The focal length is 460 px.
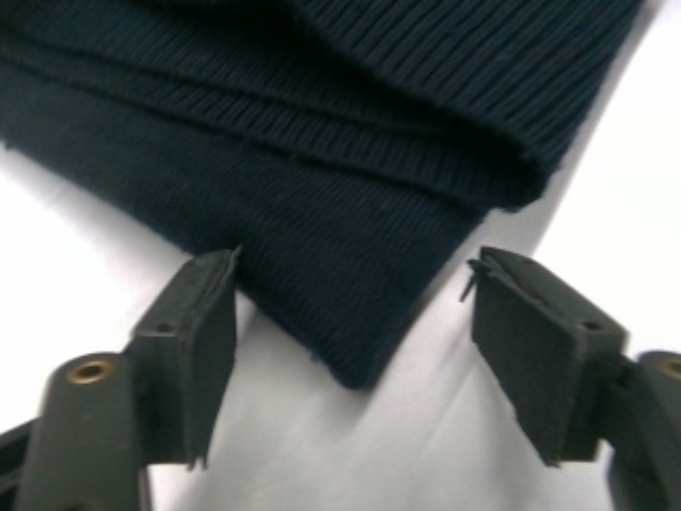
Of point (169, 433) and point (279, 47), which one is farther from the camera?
point (279, 47)

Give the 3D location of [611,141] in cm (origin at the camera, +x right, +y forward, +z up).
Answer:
(8.1, 14.4, 3.4)

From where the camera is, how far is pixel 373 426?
10.3 cm

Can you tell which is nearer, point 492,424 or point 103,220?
point 492,424

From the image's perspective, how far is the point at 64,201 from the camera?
12.8cm

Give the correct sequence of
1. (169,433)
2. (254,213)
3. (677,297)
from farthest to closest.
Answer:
(677,297) > (254,213) > (169,433)

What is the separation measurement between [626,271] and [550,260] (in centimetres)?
1.9

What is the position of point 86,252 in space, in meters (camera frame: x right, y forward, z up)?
(-0.069, 0.121, 0.001)

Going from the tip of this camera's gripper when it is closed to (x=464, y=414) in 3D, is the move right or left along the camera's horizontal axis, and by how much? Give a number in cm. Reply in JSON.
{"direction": "right", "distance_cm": 2.6}

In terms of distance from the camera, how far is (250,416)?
0.337ft

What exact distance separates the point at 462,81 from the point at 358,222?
0.110 ft

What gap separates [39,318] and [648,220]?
16.3cm

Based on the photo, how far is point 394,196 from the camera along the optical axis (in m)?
0.096

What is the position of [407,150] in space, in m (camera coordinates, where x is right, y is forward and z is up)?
(0.014, 0.097, 0.022)

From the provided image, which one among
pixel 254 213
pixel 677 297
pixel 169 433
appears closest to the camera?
pixel 169 433

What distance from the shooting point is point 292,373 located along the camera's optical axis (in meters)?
0.108

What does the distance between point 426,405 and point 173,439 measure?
0.059 meters

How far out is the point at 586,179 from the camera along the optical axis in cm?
13.7

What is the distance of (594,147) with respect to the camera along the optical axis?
0.143 meters

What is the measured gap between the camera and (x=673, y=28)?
6.67 inches

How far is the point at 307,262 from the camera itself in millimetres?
93

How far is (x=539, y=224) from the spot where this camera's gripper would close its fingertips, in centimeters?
5.7

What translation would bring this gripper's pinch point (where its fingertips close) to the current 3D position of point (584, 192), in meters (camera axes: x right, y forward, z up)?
(0.067, 0.021, 0.025)

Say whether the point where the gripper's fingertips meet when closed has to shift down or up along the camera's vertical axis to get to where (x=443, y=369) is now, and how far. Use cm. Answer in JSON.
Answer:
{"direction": "down", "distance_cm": 1.9}

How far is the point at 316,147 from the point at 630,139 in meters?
0.105

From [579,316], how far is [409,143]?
0.046 m
